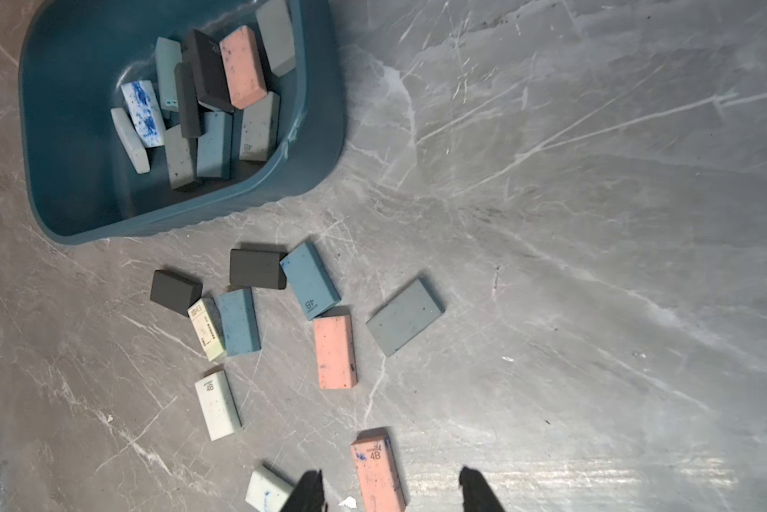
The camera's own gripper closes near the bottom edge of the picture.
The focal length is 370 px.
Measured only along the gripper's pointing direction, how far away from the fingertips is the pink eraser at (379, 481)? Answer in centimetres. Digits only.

9.4

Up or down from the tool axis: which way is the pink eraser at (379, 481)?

down

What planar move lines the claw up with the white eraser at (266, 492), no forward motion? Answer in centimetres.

left 9.2 / down 15.8

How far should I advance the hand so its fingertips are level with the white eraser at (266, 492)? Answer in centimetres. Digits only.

11.2

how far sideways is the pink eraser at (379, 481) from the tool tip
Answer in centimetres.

left 1.0

